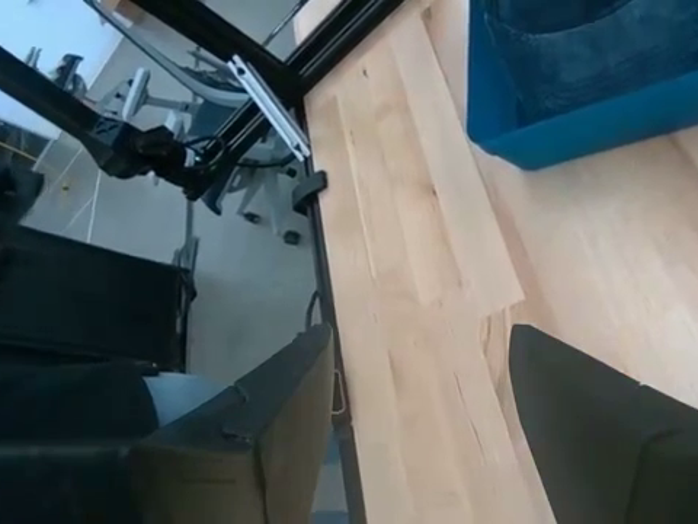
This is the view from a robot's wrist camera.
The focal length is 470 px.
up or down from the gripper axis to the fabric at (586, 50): up
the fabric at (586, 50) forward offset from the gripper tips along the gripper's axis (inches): 10
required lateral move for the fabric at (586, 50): right
